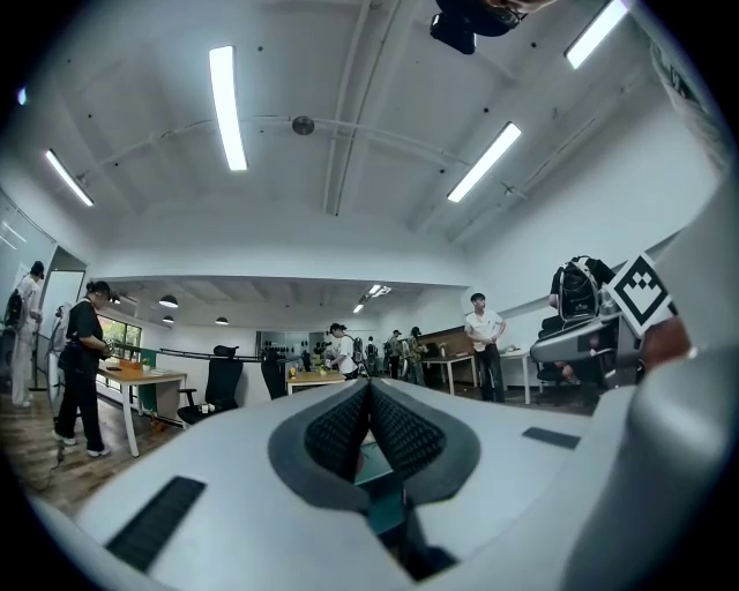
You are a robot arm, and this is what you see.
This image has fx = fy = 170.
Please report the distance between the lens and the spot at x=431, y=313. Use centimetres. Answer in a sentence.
The camera sees the spot at x=431, y=313 at a depth of 502.6 centimetres.
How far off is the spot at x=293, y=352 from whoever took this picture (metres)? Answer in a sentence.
From where the picture was taken, the spot at x=293, y=352 is about 4.958 metres away.
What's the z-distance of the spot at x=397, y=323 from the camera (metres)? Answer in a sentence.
Along the camera's viewing axis, the spot at x=397, y=323 is 6.002 metres out.
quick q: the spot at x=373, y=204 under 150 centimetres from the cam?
no
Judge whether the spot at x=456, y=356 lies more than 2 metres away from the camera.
yes
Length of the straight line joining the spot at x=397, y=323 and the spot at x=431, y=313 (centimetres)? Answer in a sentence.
The spot at x=397, y=323 and the spot at x=431, y=313 are 137.6 centimetres apart.
